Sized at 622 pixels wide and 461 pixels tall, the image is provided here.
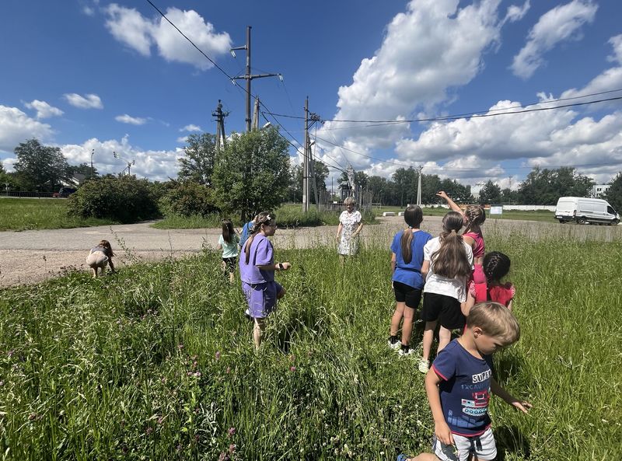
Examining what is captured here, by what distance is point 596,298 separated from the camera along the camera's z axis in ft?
12.7

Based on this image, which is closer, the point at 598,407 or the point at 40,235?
the point at 598,407

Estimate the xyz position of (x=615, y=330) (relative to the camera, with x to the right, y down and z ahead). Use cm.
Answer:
(350, 115, 321)

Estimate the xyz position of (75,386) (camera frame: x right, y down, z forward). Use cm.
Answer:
(-164, 108, 193)

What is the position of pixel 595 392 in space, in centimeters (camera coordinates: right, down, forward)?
(227, 130, 222)

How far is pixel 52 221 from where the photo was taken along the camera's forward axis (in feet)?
49.1

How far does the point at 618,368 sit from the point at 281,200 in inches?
550

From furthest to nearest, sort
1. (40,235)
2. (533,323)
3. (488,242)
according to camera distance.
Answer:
1. (40,235)
2. (488,242)
3. (533,323)

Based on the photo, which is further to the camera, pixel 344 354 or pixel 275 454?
pixel 344 354

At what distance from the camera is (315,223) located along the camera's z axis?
1839cm

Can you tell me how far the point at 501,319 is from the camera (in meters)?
1.54

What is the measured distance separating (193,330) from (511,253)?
22.5ft

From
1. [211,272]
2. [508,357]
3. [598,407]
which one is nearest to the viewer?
[598,407]

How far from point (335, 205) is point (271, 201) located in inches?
430

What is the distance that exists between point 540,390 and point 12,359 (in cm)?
411

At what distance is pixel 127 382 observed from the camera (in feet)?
6.68

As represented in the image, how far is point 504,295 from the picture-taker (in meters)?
2.46

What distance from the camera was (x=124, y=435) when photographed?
155 cm

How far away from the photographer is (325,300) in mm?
3842

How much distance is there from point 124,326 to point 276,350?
1.45 metres

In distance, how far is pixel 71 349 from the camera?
2.27 metres

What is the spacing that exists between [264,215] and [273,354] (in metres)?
1.48

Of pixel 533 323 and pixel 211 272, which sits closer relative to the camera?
pixel 533 323
